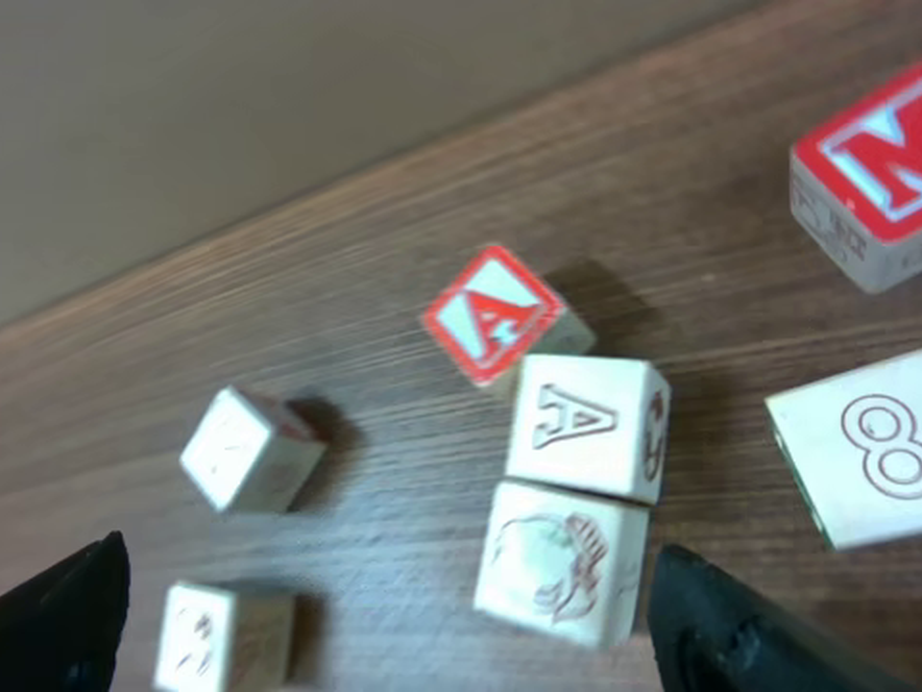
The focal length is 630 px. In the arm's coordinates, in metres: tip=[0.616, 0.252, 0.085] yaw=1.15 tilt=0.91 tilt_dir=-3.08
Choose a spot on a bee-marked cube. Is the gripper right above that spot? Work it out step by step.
Bee-marked cube: at (558, 587)
Spot straight below the gripper: (517, 572)
Gap right in the picture ≈ 0.009 m
Gap up in the picture ≈ -0.004 m
Picture right, in the arm's axes = (cos(yaw), sin(yaw)) = (cos(1.15), sin(1.15)) = (0.408, 0.913)
Picture up, in the arm's axes = (-sin(yaw), cos(yaw)) = (-0.913, 0.408)
Move = gap right · picture right + gap up · picture up = 0.009 · (0.408, 0.913) + (-0.004) · (-0.913, 0.408) = (0.007, 0.007) m
New position = tip + move = (0.616, 0.252) + (0.007, 0.007) = (0.623, 0.259) m
Distance to move = √(0.007² + 0.007²) = 0.010 m
Lined up (within 0.02 m)? 0.010 < 0.02, so yes
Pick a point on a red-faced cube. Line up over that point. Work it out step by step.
Red-faced cube: at (899, 170)
Spot straight below the gripper: (517, 572)
Gap right in the picture ≈ 0.086 m
Gap up in the picture ≈ 0.075 m
Picture right, in the arm's axes = (cos(yaw), sin(yaw)) = (cos(1.15), sin(1.15)) = (0.408, 0.913)
Picture up, in the arm's axes = (-sin(yaw), cos(yaw)) = (-0.913, 0.408)
Move = gap right · picture right + gap up · picture up = 0.086 · (0.408, 0.913) + 0.075 · (-0.913, 0.408) = (-0.033, 0.109) m
New position = tip + move = (0.616, 0.252) + (-0.033, 0.109) = (0.583, 0.361) m
Distance to move = √((-0.033)² + 0.109²) = 0.114 m
Lined up already (within 0.02 m)? 0.114 ≥ 0.02, so no
